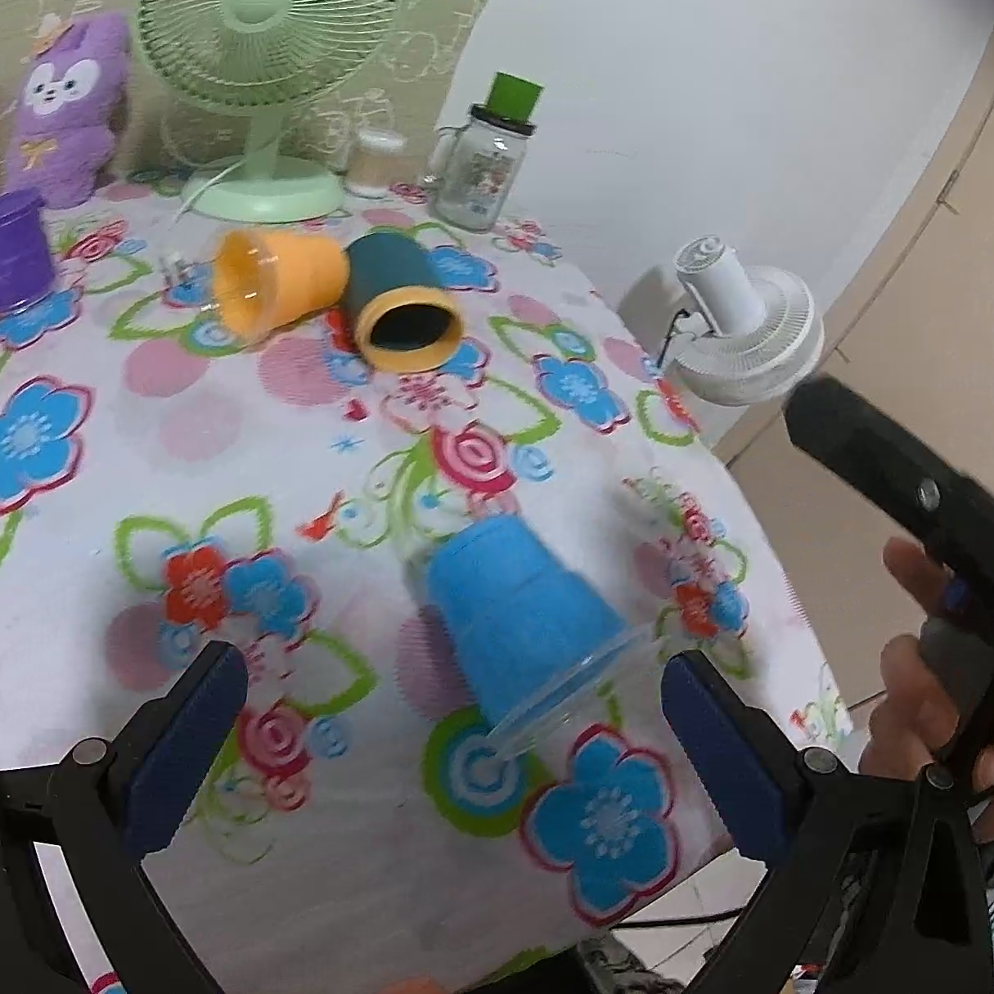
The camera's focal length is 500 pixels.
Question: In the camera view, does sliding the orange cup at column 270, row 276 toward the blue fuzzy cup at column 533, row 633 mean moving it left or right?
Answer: Right

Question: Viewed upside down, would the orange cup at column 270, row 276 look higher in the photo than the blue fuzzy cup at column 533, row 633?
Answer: No

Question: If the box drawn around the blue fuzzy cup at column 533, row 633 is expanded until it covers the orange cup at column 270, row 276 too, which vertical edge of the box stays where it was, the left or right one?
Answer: Right

